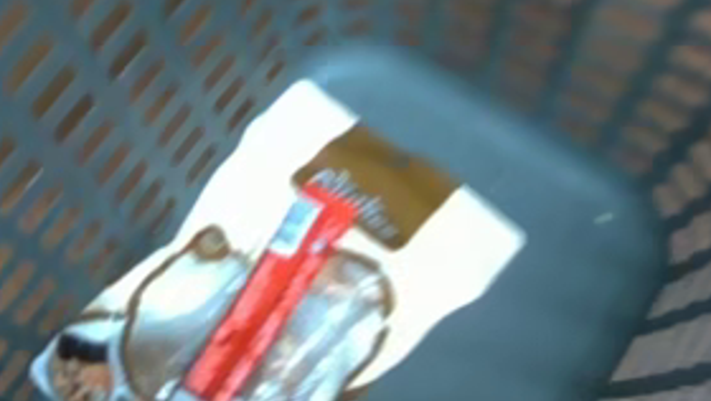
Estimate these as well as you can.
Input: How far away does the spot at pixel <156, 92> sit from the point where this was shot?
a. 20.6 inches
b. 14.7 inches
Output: b
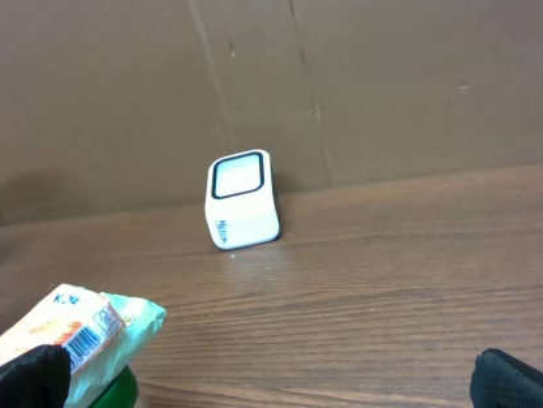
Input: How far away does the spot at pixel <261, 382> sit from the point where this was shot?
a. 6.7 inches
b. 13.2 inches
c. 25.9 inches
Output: b
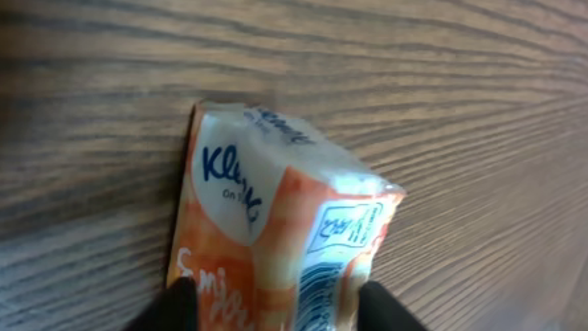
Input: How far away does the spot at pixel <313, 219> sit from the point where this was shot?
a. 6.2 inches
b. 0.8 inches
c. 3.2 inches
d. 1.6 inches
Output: c
